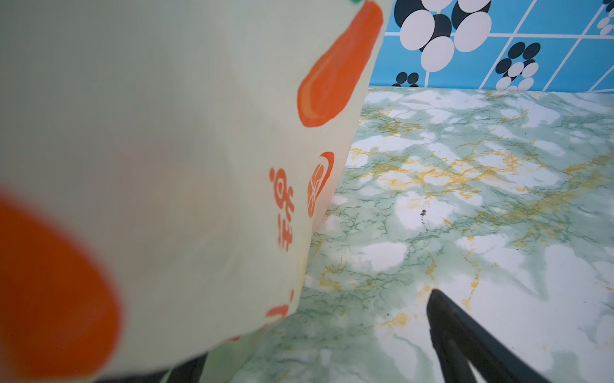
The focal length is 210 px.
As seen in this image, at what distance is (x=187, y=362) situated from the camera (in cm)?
7.4

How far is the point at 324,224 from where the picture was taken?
20.3cm

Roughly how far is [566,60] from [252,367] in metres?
0.63

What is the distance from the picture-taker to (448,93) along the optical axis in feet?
1.22

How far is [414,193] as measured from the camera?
0.23 meters

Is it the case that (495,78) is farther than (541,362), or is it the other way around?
(495,78)

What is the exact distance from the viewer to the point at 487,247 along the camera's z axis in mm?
189

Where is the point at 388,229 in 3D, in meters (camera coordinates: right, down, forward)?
(0.067, 0.043, 0.200)

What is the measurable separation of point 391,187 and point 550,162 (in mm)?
206

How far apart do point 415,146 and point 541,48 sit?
331 millimetres

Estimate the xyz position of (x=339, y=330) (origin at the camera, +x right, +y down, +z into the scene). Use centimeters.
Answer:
(1.6, 9.8, 14.9)

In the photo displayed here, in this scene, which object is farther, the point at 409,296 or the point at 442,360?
the point at 409,296

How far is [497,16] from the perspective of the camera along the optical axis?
1.143ft

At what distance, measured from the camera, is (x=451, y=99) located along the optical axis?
14.07 inches

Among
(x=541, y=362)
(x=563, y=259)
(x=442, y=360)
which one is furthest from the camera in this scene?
(x=563, y=259)

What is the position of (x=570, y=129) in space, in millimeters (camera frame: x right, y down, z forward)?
(361, -67, 305)

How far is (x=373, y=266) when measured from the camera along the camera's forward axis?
0.584 ft

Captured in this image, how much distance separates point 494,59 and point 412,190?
345mm

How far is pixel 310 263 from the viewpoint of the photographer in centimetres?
17.9

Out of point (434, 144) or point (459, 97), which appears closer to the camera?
point (434, 144)

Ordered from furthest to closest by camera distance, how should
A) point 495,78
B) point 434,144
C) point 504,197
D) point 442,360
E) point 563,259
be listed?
point 495,78
point 434,144
point 504,197
point 563,259
point 442,360

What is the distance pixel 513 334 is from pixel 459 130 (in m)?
0.24

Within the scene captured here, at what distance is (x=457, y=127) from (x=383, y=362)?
0.29m
